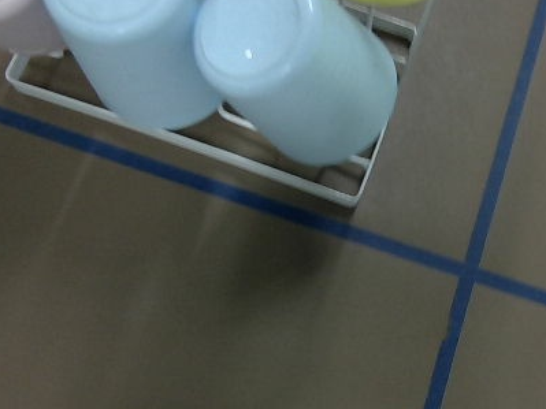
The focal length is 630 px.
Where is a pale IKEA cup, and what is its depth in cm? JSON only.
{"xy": [308, 75], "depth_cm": 24.9}
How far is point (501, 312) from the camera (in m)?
0.397
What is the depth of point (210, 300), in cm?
37.7
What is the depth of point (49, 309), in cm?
36.5
